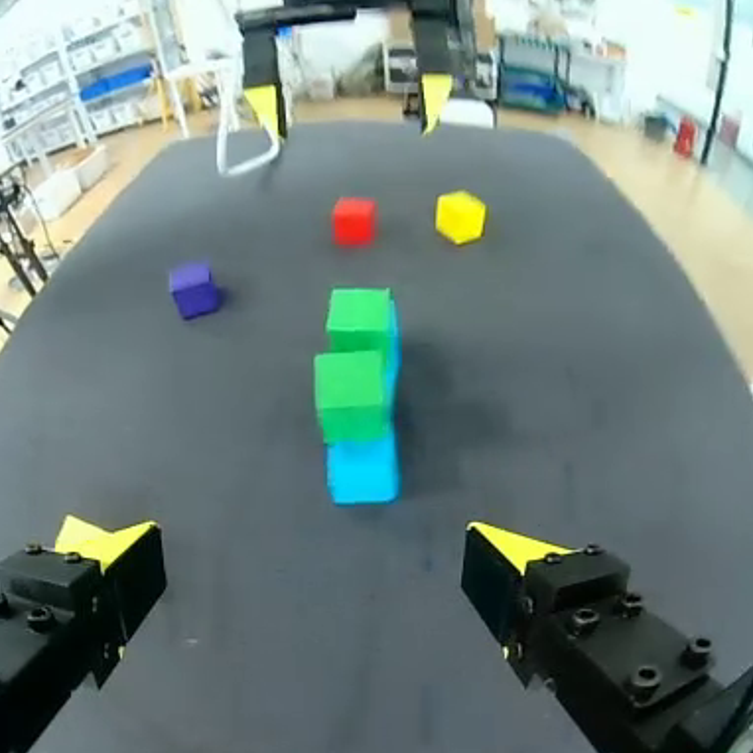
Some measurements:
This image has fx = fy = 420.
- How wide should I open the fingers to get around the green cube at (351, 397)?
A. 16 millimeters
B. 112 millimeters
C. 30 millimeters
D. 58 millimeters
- C
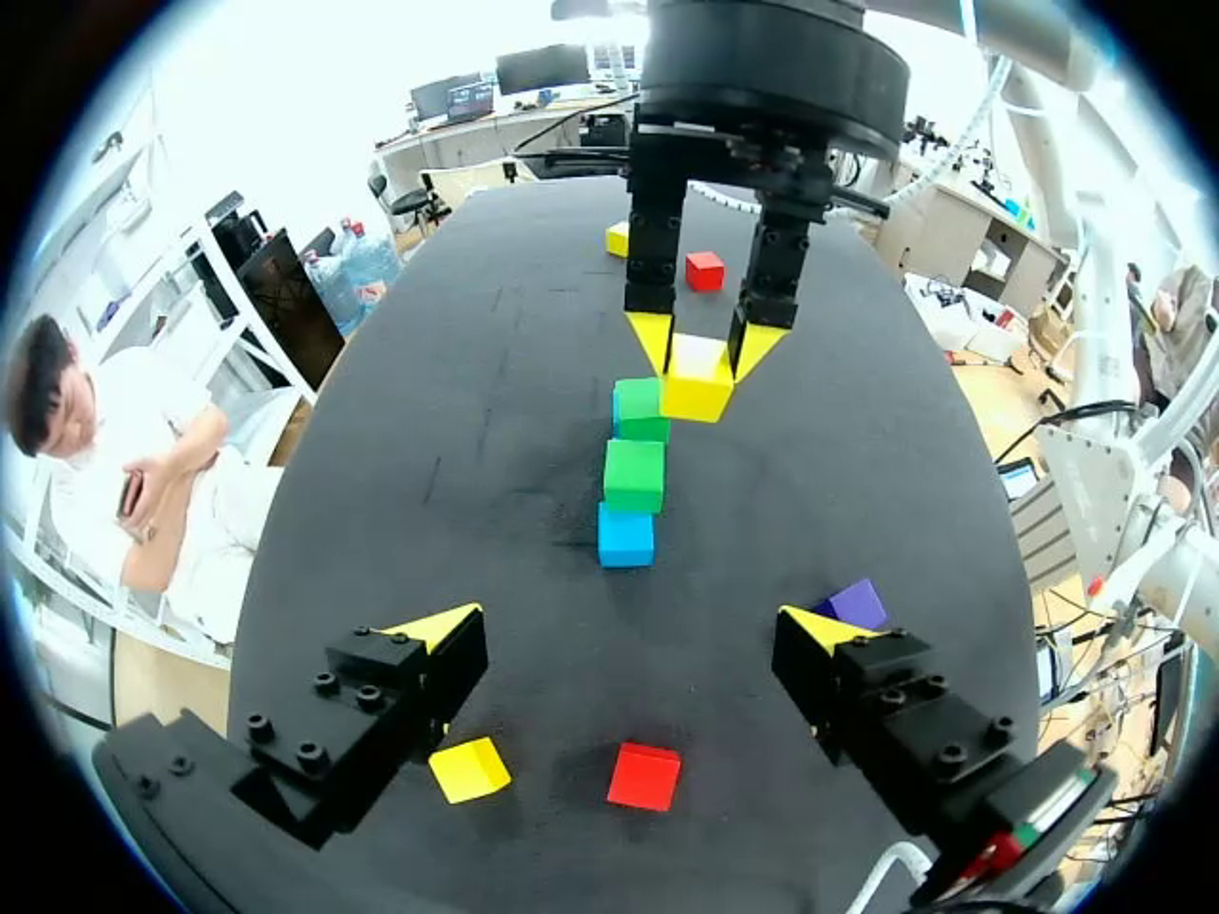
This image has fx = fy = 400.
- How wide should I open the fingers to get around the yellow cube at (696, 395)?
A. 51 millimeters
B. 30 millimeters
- B
